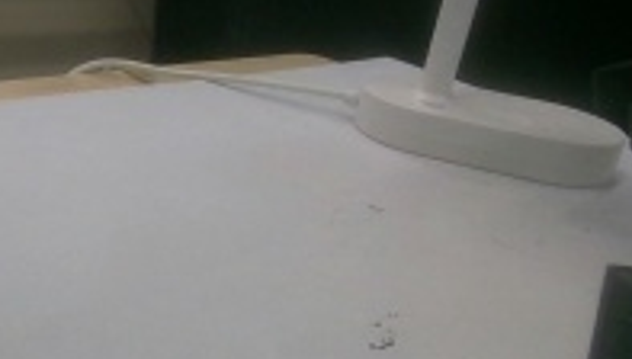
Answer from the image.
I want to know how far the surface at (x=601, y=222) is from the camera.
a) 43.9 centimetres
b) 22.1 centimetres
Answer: a)
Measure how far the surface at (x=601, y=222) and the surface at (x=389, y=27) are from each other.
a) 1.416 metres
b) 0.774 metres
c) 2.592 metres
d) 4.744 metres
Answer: b)
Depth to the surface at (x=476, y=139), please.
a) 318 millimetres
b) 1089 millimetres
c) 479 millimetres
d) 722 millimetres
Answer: c)
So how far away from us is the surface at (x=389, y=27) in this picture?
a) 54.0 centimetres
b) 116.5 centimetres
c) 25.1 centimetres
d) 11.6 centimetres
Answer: b)
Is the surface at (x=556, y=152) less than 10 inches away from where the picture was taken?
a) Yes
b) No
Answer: b)
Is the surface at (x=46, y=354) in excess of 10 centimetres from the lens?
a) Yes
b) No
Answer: a)
